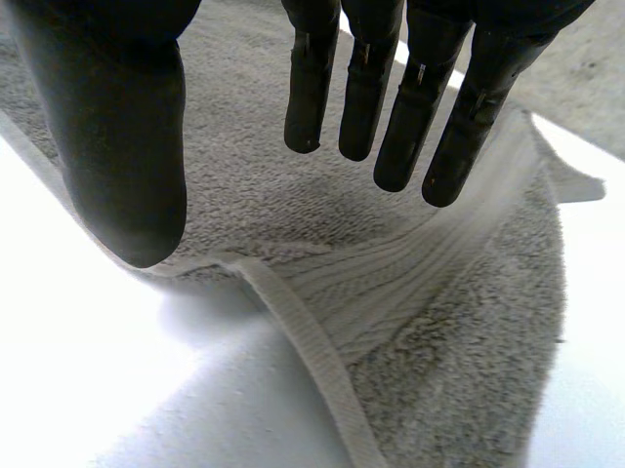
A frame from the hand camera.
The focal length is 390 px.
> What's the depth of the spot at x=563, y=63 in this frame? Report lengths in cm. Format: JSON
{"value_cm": 49.7}
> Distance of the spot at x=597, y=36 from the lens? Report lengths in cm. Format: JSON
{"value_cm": 46.7}
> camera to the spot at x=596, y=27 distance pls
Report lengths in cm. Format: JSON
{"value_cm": 46.5}
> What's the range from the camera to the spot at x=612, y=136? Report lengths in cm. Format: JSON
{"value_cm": 48.6}
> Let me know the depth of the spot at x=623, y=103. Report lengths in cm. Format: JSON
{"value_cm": 47.0}
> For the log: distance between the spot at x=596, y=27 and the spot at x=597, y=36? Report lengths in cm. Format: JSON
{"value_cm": 1.0}
